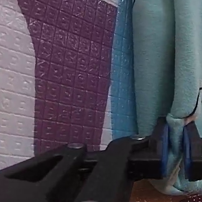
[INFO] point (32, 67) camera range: 12.7 centimetres
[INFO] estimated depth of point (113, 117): 15.5 centimetres
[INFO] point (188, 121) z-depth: 14.8 centimetres
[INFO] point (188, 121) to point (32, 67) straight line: 8.5 centimetres
